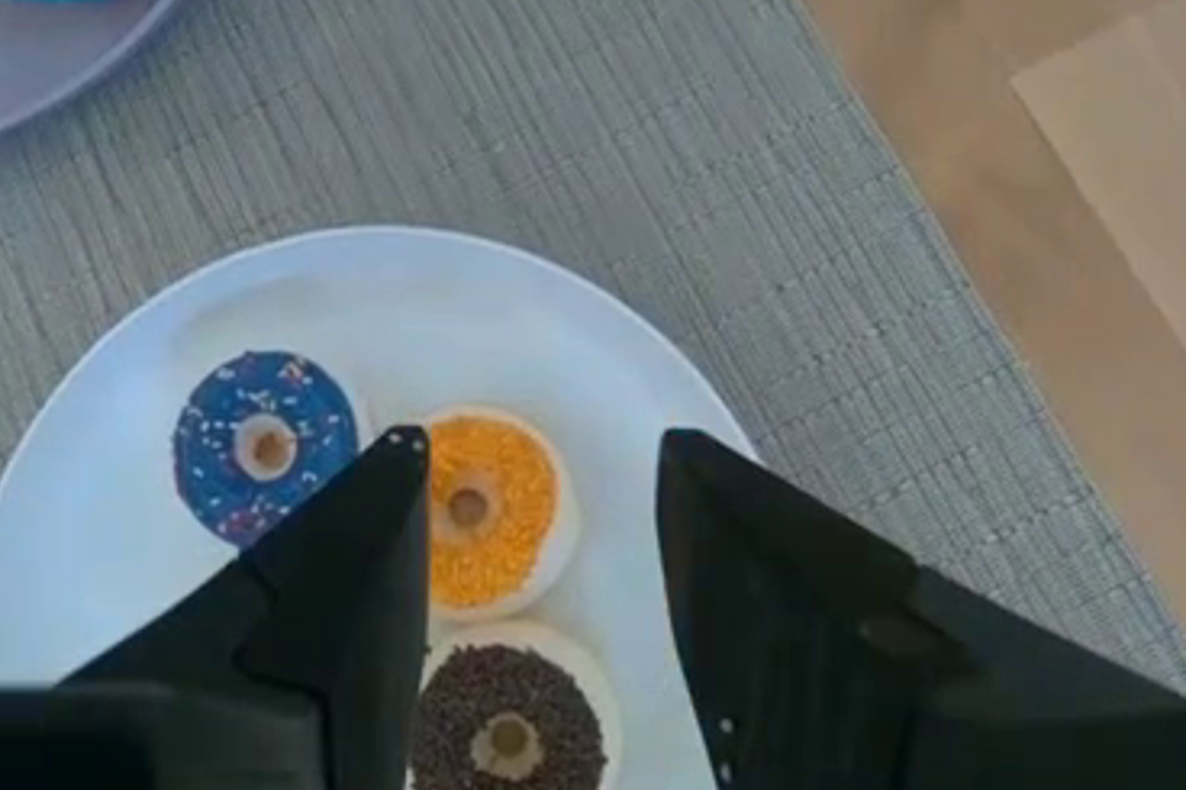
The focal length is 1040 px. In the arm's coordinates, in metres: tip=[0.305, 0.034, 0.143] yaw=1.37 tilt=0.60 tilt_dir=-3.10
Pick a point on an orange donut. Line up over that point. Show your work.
Orange donut: at (491, 507)
Going straight down, the gripper lands at: (598, 532)
Error right in the image: about -0.023 m
Error up in the image: about 0.004 m
Image right, in the arm's axes = (cos(yaw), sin(yaw)) = (cos(1.37), sin(1.37)) = (0.199, 0.980)
Image up, in the arm's axes = (-sin(yaw), cos(yaw)) = (-0.980, 0.199)
Move = error right * image right + error up * image up = -0.023 * (0.199, 0.980) + 0.004 * (-0.980, 0.199) = (-0.008, -0.022) m
Target = tip + move = (0.305, 0.034) + (-0.008, -0.022) = (0.297, 0.012) m
Length of the move = sqrt((-0.008)^2 + (-0.022)^2) = 0.023 m
Already lined up (within 0.02 m)? 0.023 >= 0.02, so no
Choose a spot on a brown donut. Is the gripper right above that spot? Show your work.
Brown donut: at (507, 746)
Going straight down, the gripper lands at: (598, 532)
Error right in the image: about -0.020 m
Error up in the image: about -0.046 m
Image right, in the arm's axes = (cos(yaw), sin(yaw)) = (cos(1.37), sin(1.37)) = (0.199, 0.980)
Image up, in the arm's axes = (-sin(yaw), cos(yaw)) = (-0.980, 0.199)
Move = error right * image right + error up * image up = -0.020 * (0.199, 0.980) + (-0.046) * (-0.980, 0.199) = (0.041, -0.029) m
Target = tip + move = (0.305, 0.034) + (0.041, -0.029) = (0.346, 0.005) m
Length of the move = sqrt(0.041^2 + (-0.029)^2) = 0.050 m
Lined up (within 0.02 m)? 0.050 >= 0.02, so no
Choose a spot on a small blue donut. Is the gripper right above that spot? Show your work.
Small blue donut: at (269, 440)
Going straight down, the gripper lands at: (598, 532)
Error right in the image: about -0.078 m
Error up in the image: about 0.020 m
Image right, in the arm's axes = (cos(yaw), sin(yaw)) = (cos(1.37), sin(1.37)) = (0.199, 0.980)
Image up, in the arm's axes = (-sin(yaw), cos(yaw)) = (-0.980, 0.199)
Move = error right * image right + error up * image up = -0.078 * (0.199, 0.980) + 0.020 * (-0.980, 0.199) = (-0.035, -0.072) m
Target = tip + move = (0.305, 0.034) + (-0.035, -0.072) = (0.270, -0.038) m
Length of the move = sqrt((-0.035)^2 + (-0.072)^2) = 0.080 m
Lined up (within 0.02 m)? 0.080 >= 0.02, so no
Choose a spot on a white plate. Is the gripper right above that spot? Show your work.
White plate: at (72, 543)
Going straight down, the gripper lands at: (598, 532)
Error right in the image: about -0.131 m
Error up in the image: about -0.004 m
Image right, in the arm's axes = (cos(yaw), sin(yaw)) = (cos(1.37), sin(1.37)) = (0.199, 0.980)
Image up, in the arm's axes = (-sin(yaw), cos(yaw)) = (-0.980, 0.199)
Move = error right * image right + error up * image up = -0.131 * (0.199, 0.980) + (-0.004) * (-0.980, 0.199) = (-0.022, -0.129) m
Target = tip + move = (0.305, 0.034) + (-0.022, -0.129) = (0.283, -0.095) m
Length of the move = sqrt((-0.022)^2 + (-0.129)^2) = 0.131 m
Lined up (within 0.02 m)? 0.131 >= 0.02, so no
